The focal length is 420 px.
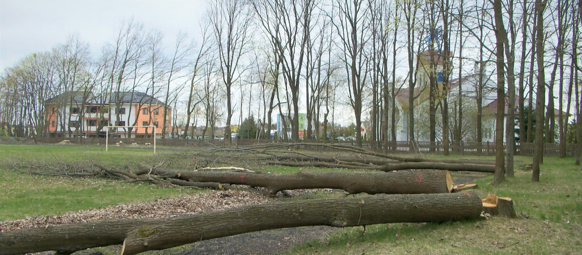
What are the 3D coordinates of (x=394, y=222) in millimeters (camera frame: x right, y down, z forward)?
(1622, 1489, 6516)

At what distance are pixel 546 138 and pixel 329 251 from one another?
25922 mm

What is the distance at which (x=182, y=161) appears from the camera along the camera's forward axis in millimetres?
16938

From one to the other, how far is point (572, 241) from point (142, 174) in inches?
477

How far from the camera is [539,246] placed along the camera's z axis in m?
5.31

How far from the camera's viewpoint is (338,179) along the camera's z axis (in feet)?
31.4

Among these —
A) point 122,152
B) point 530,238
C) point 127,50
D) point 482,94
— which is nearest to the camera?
point 530,238

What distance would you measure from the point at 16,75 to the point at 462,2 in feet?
186

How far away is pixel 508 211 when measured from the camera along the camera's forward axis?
22.7 ft

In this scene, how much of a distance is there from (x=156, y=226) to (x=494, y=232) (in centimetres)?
481

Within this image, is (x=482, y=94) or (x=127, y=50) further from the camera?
(x=127, y=50)

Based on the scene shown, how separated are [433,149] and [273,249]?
25.7 metres

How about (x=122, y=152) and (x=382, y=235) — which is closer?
(x=382, y=235)

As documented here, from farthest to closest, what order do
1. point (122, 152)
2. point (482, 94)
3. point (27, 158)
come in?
point (122, 152) > point (27, 158) > point (482, 94)

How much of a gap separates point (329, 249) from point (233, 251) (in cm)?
148

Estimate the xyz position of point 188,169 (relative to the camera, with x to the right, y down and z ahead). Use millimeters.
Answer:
(-3739, 1523, 15188)

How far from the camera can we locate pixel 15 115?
224 ft

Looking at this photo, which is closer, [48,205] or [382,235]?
[382,235]

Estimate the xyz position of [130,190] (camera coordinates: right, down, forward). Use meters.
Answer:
(-4.65, 1.81, 12.02)

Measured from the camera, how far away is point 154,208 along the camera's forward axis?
30.9 ft

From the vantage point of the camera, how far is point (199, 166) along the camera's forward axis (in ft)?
51.6

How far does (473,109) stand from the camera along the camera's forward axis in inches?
1633

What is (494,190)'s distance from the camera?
35.2 ft
